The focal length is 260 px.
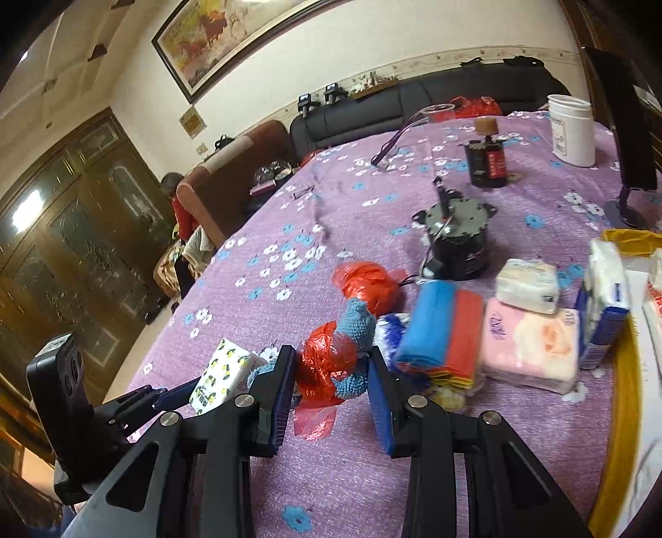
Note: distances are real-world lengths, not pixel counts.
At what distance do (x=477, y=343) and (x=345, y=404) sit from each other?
107 millimetres

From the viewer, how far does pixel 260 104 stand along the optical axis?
63.62 inches

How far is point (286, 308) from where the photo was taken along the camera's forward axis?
0.950ft

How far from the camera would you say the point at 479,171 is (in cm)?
25.9

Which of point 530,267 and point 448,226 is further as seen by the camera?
point 448,226

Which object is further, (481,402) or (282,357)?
(481,402)

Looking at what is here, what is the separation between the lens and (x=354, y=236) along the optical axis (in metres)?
0.329

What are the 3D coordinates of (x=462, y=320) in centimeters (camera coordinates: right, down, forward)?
(9.1, 2.3, 15.3)

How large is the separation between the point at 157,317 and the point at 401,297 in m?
3.144

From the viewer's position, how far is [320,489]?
0.137 meters

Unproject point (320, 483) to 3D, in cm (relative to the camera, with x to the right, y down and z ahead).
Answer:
(-0.4, 14.0, 14.0)

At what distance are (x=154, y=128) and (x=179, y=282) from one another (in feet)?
6.308

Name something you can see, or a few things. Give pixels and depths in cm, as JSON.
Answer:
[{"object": "black motor", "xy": [459, 236], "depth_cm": 17.9}, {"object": "pink tissue pack", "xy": [532, 348], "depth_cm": 11.9}, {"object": "red plastic bag", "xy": [368, 284], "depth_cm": 21.2}]

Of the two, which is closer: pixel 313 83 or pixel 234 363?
pixel 234 363

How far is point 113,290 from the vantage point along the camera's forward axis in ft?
7.334

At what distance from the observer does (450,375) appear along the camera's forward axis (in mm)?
126

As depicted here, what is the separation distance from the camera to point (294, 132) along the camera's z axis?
153.1cm

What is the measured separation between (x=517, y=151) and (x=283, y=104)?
185.0 cm
